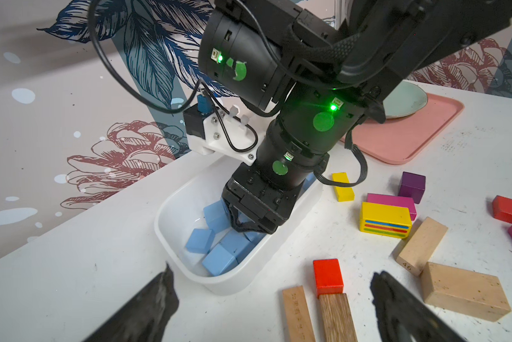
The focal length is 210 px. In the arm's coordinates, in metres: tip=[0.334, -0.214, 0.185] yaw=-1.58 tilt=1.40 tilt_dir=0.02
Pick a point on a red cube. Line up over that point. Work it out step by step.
Red cube: at (327, 276)
Spot straight below the gripper: below the image
Gap right in the image ≈ 0.041 m
Gap up in the image ≈ 0.068 m
Image right, in the arm's axes = (cos(yaw), sin(yaw)) = (cos(-1.58), sin(-1.58)) = (-0.009, -1.000)
Image up, in the arm's axes = (-sin(yaw), cos(yaw)) = (1.000, -0.009)
Move = gap right · image right + gap up · image up = 0.041 · (-0.009, -1.000) + 0.068 · (1.000, -0.009) = (0.068, -0.042) m
Goal = tip + move = (0.334, -0.214) + (0.068, -0.042) = (0.402, -0.256) m
Length of the move = √(0.068² + (-0.042)²) = 0.080 m
Lined up before the move (within 0.02 m)? 0.080 ≥ 0.02, so no
